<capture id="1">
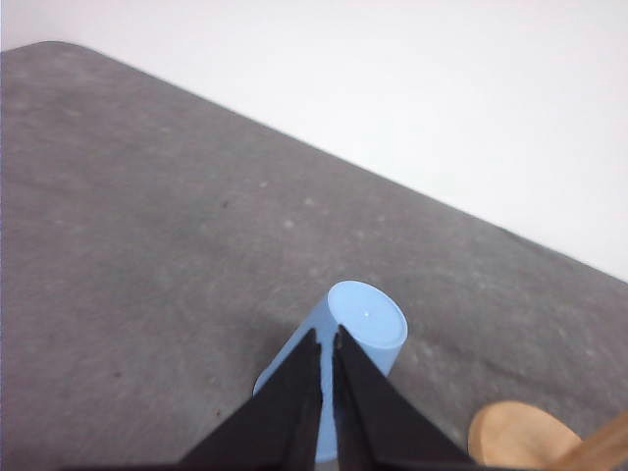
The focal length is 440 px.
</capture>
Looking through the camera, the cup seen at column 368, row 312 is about 29.0 centimetres away.
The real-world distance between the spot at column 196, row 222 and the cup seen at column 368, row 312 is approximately 25.2 centimetres.
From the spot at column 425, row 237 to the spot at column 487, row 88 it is 25.9 centimetres.
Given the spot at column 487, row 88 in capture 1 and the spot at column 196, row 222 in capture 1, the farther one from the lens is the spot at column 487, row 88 in capture 1.
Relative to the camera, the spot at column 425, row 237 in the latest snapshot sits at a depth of 66.4 centimetres.
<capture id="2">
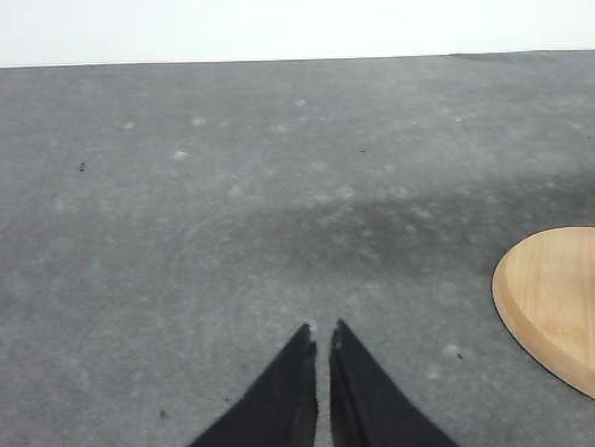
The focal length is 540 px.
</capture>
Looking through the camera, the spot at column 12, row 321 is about 30.1 centimetres away.
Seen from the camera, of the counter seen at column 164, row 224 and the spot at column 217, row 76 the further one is the spot at column 217, row 76.
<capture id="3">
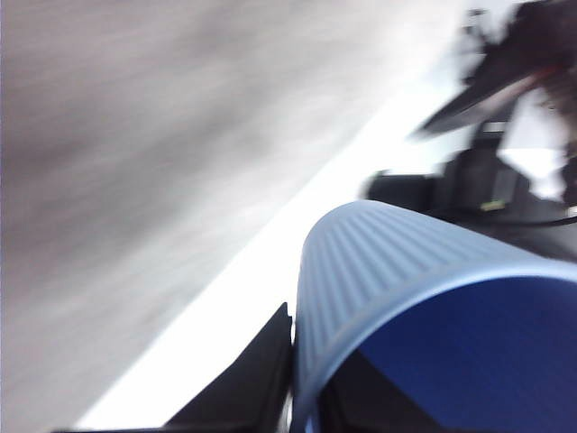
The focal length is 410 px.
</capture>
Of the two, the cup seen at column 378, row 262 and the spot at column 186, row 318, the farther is the spot at column 186, row 318.
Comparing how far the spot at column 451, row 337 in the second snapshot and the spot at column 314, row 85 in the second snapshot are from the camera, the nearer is the spot at column 451, row 337 in the second snapshot.
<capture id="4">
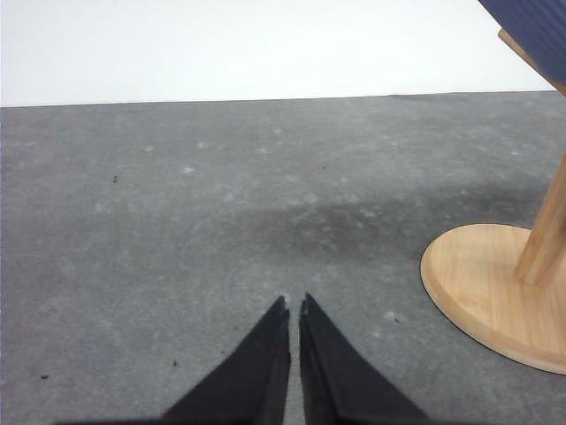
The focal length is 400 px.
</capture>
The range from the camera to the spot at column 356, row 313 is 28.5 centimetres.
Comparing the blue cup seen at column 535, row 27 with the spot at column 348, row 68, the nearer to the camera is the blue cup seen at column 535, row 27.
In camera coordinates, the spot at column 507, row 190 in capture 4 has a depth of 45.4 centimetres.
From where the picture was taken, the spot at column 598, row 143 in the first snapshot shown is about 73.5 centimetres away.
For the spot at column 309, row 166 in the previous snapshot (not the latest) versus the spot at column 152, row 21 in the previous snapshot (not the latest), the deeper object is the spot at column 309, row 166 in the previous snapshot (not the latest).
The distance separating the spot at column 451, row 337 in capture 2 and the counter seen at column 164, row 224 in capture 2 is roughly 20.8 centimetres.
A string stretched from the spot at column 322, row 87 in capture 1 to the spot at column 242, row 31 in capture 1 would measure 14.5 centimetres.
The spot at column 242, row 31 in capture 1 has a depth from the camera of 68.3 centimetres.
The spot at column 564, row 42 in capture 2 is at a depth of 78.4 centimetres.
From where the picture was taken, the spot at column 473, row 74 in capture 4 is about 79.4 centimetres away.
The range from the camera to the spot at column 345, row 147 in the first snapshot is 76.8 centimetres.
